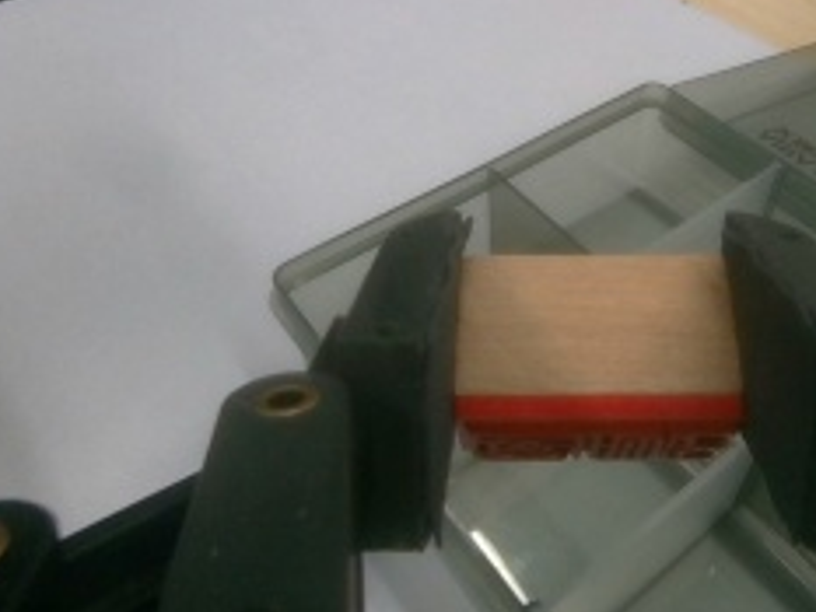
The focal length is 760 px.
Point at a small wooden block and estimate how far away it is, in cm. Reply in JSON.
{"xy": [600, 372], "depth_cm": 8.8}
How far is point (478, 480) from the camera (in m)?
0.186
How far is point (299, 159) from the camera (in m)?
0.270
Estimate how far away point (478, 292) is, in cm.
9.2
